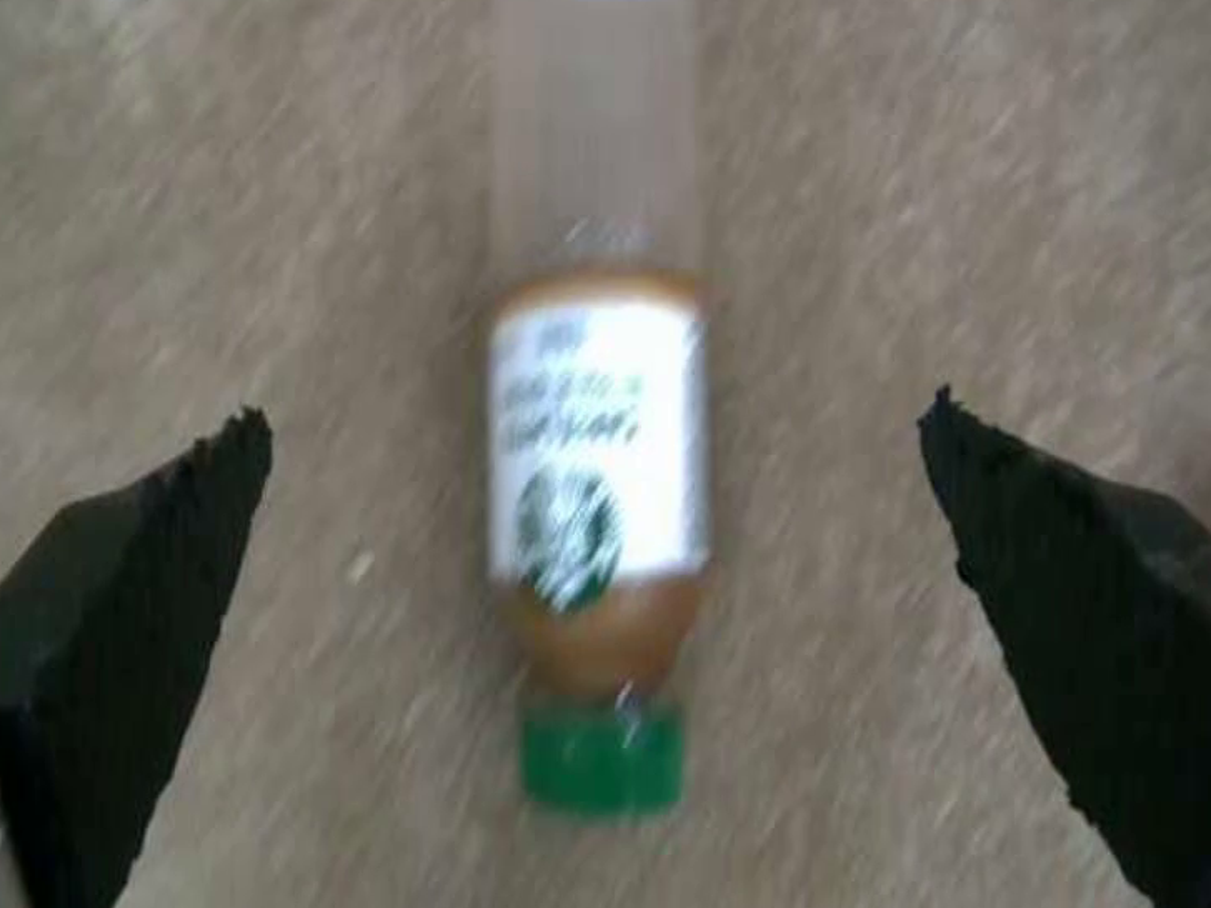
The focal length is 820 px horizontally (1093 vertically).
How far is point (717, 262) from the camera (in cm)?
23.8
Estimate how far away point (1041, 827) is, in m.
0.235
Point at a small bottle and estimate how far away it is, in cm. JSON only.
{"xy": [598, 372], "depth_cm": 17.7}
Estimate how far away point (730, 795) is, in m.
0.224
